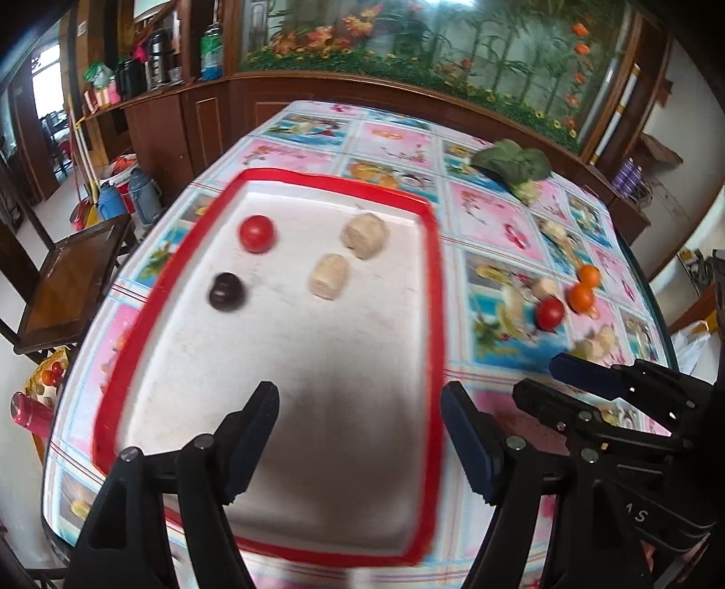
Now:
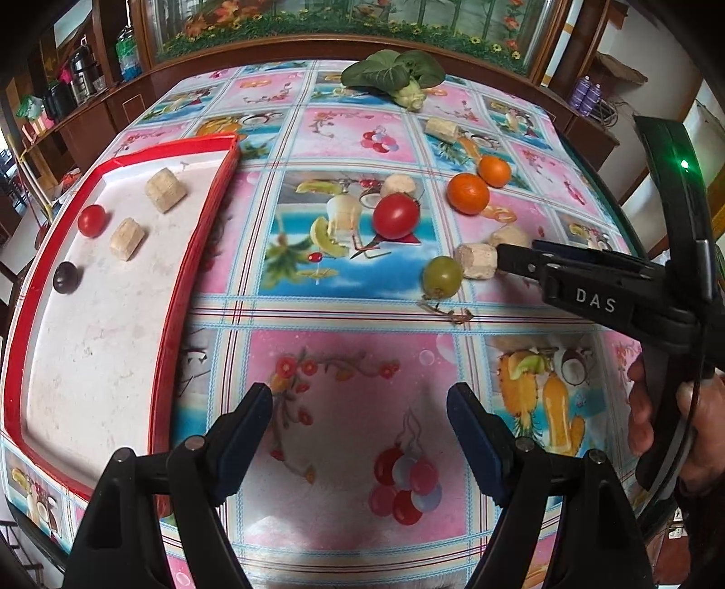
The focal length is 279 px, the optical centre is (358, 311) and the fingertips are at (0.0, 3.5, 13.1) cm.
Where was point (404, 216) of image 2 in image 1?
[558, 316]
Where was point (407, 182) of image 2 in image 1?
[553, 286]
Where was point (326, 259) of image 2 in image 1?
[511, 339]
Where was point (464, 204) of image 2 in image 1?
[579, 306]
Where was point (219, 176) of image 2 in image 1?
[426, 241]
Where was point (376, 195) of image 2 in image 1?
[528, 290]
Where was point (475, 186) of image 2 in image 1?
[587, 294]
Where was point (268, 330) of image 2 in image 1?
[488, 392]
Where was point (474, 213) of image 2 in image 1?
[581, 312]
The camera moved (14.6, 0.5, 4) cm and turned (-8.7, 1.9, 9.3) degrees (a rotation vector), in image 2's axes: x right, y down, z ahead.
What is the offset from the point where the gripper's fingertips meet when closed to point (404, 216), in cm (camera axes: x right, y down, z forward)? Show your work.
In image 1: (558, 316)
Lens distortion: too large to triangulate
Depth by eye ≈ 17.1 cm
Right of the camera ≈ 3.0 cm
Down from the camera ≈ -6.2 cm
From the fingertips = (right, down, depth) − fingertips = (3.0, -6.2, 17.1) − (0.0, 3.5, 13.1) = (3.0, -9.7, 4.0) cm
Would the fingertips close on that exact spot? no
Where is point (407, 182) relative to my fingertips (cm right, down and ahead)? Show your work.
In image 1: (553, 286)
Lens distortion: too large to triangulate
Depth by eye ≈ 19.3 cm
Right of the camera ≈ 3.7 cm
Down from the camera ≈ -9.8 cm
From the fingertips = (right, down, depth) − fingertips = (3.7, -9.8, 19.3) − (0.0, 3.5, 13.1) = (3.7, -13.3, 6.2) cm
Would the fingertips close on that exact spot? no
